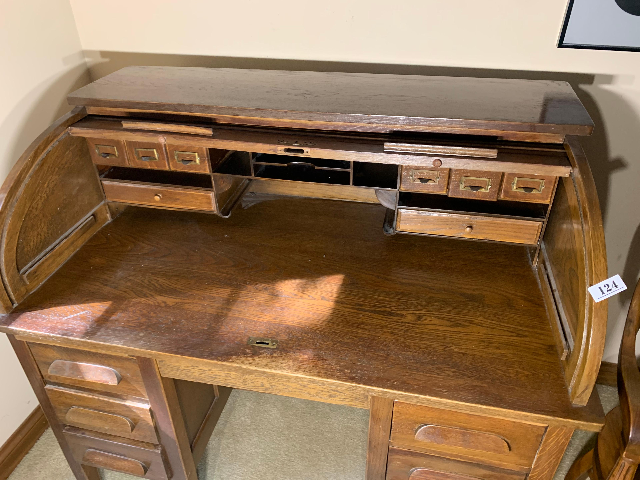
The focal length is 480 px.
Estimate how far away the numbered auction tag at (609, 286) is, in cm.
90.5
